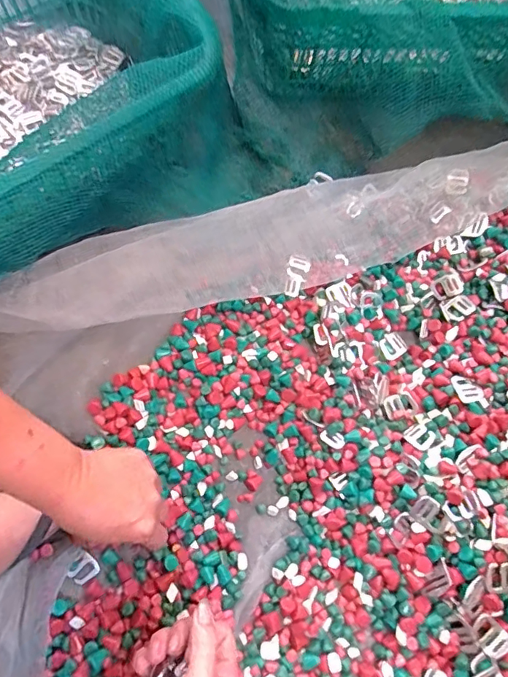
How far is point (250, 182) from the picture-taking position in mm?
629

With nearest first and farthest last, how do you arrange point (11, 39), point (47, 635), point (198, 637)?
1. point (198, 637)
2. point (47, 635)
3. point (11, 39)

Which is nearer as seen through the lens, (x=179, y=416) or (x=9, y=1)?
(x=179, y=416)

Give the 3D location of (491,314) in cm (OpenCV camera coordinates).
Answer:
(26.9, -2.8, 54.5)

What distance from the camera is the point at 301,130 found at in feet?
2.193

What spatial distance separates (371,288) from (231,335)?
0.175 m

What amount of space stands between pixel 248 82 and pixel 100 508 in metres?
0.566

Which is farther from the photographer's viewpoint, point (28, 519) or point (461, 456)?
point (461, 456)

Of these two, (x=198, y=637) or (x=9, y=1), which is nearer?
(x=198, y=637)

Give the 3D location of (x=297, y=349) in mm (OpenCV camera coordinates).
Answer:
(48, 13, 537)

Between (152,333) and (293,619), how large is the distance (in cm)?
31.4

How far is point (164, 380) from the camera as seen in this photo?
52.0cm

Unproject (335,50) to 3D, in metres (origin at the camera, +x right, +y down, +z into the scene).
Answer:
(0.103, -0.365, 0.610)

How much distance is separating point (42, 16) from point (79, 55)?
0.096 m

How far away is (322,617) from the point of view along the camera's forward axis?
0.452 metres

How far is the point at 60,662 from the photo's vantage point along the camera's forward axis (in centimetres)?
41.9

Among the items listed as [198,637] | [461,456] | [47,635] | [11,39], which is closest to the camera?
[198,637]

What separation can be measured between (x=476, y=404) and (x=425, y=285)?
153 millimetres

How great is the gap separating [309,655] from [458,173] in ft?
1.849

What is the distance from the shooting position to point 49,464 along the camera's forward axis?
35.2 cm

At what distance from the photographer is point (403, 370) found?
541mm

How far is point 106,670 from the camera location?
41.0 cm

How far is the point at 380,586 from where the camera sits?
17.88 inches
